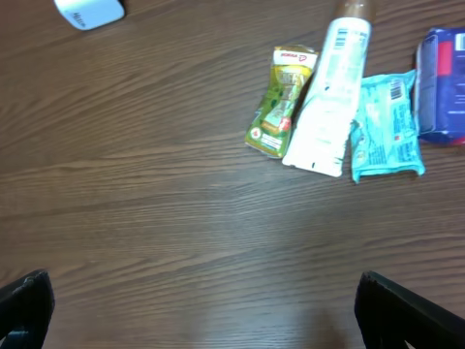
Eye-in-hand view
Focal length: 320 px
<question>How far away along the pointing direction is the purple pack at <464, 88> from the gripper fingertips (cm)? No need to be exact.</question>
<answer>26 cm</answer>
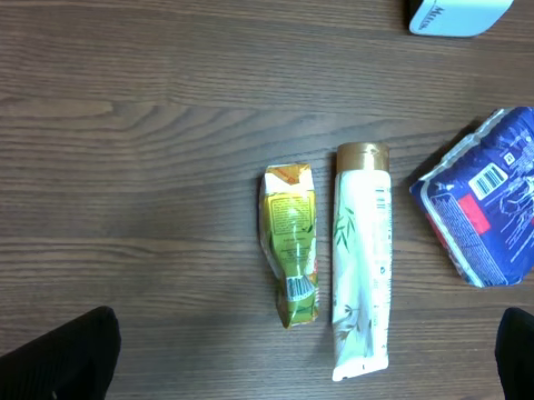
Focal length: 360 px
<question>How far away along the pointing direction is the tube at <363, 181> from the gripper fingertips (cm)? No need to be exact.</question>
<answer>21 cm</answer>
